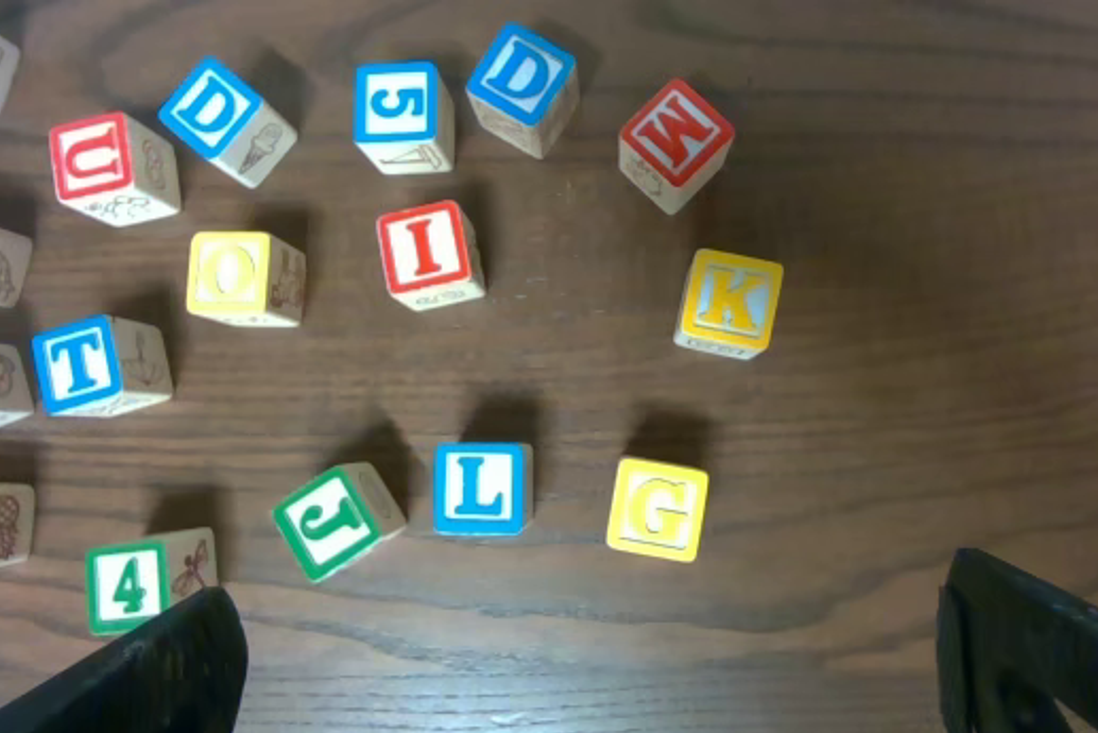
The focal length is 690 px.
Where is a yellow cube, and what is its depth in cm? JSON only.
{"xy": [659, 489], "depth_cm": 22.9}
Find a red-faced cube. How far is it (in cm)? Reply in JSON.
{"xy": [430, 251], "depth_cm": 24.2}
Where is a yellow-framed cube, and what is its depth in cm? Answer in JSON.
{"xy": [245, 283], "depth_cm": 24.5}
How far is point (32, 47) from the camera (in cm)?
29.2
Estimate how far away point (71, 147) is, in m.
0.254
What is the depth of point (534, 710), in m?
0.255
